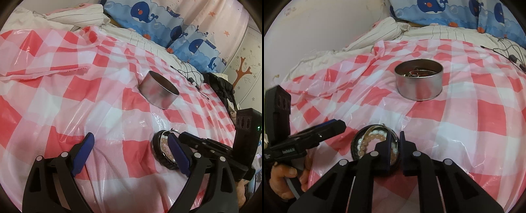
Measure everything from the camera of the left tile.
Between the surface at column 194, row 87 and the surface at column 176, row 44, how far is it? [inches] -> around 22.5 in
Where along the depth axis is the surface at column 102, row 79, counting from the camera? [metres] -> around 0.173 m
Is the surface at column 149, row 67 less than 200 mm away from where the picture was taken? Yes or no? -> no
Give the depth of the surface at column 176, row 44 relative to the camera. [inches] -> around 30.6 in
